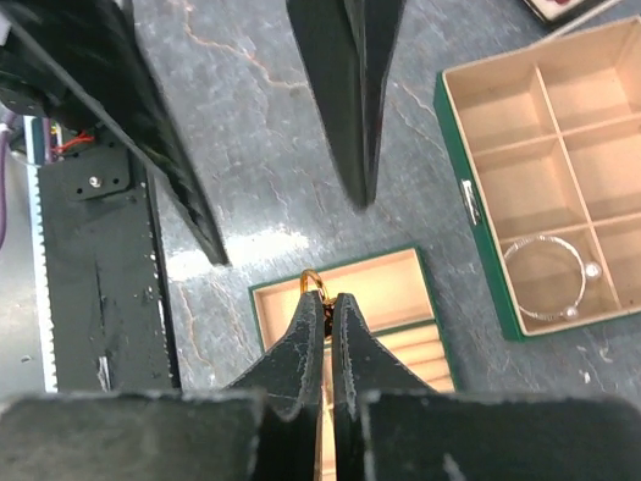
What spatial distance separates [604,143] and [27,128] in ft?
1.921

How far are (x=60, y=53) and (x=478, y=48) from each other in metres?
0.448

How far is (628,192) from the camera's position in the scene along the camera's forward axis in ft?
1.322

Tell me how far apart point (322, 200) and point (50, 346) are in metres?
0.302

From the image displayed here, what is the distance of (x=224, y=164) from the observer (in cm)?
47.9

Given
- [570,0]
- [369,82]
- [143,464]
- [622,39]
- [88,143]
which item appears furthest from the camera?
[88,143]

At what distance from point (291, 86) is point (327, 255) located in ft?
0.582

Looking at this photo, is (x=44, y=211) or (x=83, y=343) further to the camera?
(x=44, y=211)

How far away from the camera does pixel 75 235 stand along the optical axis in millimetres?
489

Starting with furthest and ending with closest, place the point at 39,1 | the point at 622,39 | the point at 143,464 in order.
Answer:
1. the point at 622,39
2. the point at 39,1
3. the point at 143,464

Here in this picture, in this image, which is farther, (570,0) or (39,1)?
(570,0)

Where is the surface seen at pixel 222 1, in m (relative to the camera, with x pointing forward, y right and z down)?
(0.513, -0.105, -0.257)

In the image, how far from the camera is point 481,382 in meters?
0.402

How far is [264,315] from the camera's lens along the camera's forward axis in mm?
437

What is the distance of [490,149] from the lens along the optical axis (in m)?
0.399

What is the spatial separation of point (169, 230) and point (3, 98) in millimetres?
176

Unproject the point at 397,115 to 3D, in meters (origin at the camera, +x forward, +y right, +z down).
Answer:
(0.457, 0.074, -0.121)

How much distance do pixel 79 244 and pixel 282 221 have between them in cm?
20.9

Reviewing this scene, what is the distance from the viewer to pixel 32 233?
0.499 metres

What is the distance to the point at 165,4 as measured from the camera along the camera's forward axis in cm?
52.6

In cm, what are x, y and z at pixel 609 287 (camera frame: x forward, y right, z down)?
(36.6, 22.8, 3.7)

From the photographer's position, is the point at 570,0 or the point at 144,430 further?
the point at 570,0

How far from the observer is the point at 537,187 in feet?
1.371
